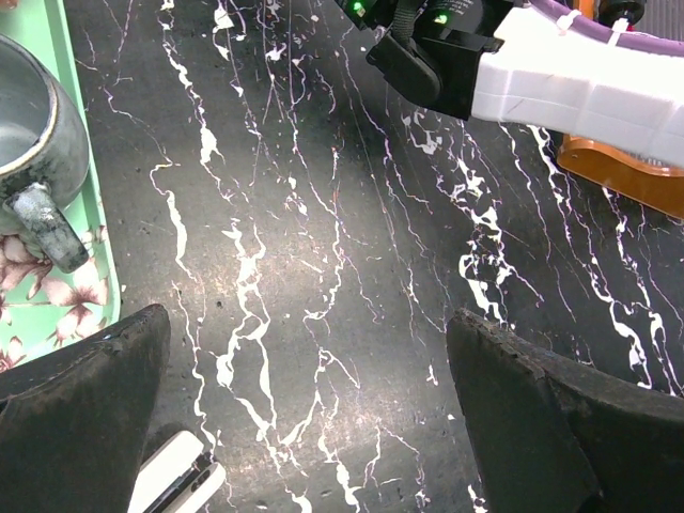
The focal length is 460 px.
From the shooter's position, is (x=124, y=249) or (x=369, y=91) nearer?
(x=124, y=249)

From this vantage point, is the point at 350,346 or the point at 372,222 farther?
the point at 372,222

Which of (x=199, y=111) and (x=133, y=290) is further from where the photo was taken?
(x=199, y=111)

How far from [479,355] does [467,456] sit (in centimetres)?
27.8

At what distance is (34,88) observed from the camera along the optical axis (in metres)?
0.23

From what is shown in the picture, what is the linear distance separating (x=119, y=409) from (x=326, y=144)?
0.972 ft

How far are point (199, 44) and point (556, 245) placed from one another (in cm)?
35.7

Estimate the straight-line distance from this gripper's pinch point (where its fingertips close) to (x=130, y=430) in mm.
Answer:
60

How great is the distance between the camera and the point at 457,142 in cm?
42.4

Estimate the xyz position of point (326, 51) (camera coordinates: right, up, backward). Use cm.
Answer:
(-1.4, 17.3, -39.1)

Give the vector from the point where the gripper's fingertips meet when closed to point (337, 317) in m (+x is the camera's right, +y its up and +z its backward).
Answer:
(0.007, -0.027, -0.195)

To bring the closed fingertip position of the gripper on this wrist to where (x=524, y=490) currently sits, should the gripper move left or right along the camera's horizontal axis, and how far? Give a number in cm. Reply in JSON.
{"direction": "right", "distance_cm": 4.9}

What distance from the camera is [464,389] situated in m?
0.13

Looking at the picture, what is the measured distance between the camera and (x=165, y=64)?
0.34 m

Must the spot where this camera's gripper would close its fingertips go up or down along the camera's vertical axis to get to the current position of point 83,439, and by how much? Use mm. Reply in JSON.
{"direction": "down", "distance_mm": 18}

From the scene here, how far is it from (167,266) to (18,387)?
0.777 feet

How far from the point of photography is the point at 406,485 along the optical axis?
337mm

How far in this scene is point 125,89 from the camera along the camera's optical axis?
32.0 cm

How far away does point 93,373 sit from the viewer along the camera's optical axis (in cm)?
9.4

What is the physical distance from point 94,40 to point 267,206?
6.73 inches

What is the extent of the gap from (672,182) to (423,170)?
0.829 ft

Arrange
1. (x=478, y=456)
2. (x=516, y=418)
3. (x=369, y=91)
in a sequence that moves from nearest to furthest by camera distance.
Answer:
(x=516, y=418) → (x=478, y=456) → (x=369, y=91)

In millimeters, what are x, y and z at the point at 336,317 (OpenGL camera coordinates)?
(-5, -46, -344)

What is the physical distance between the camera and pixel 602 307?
44.7cm

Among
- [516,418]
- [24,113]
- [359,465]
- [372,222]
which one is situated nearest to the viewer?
[516,418]

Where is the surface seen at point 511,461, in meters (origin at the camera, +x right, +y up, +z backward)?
(0.037, -0.045, -0.103)

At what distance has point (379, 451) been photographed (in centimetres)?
33.5
